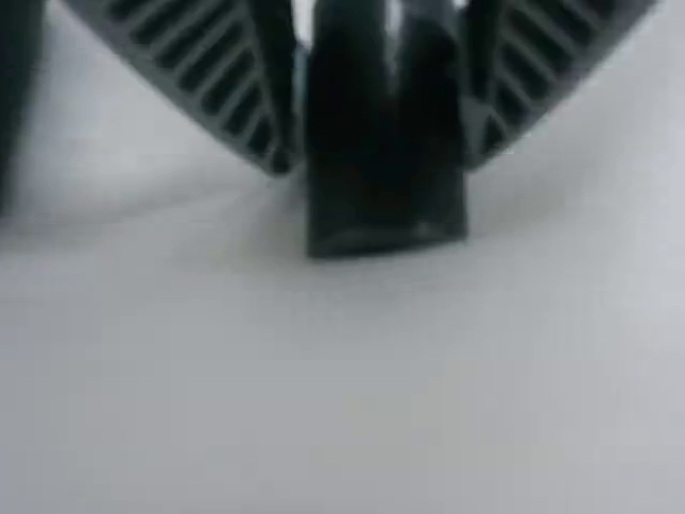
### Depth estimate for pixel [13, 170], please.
~127 mm

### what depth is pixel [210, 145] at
~117 mm

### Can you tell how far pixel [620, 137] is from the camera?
~104 mm

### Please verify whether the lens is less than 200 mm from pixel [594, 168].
yes

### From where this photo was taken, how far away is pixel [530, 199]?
~110 mm

